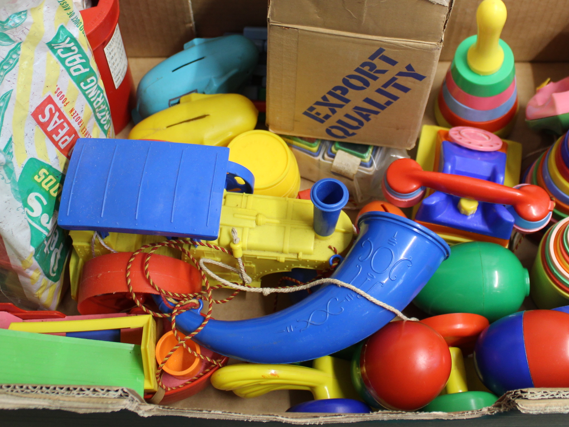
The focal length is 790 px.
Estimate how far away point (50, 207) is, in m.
0.573
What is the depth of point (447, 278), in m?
0.595
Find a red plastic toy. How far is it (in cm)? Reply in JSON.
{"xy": [102, 29], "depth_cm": 63.5}
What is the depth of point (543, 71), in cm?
79.8
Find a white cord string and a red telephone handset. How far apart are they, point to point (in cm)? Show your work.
White cord string: pixel (286, 289), depth ≈ 58.5 cm
Red telephone handset: pixel (470, 188), depth ≈ 58.8 cm
Gap in the image plane ≈ 15.6 cm
Depth gap = 58.8 - 58.5 = 0.3 cm
Straight-line distance = sqrt(gap in the image plane^2 + depth gap^2) = sqrt(15.6^2 + 0.3^2) = 15.6 cm
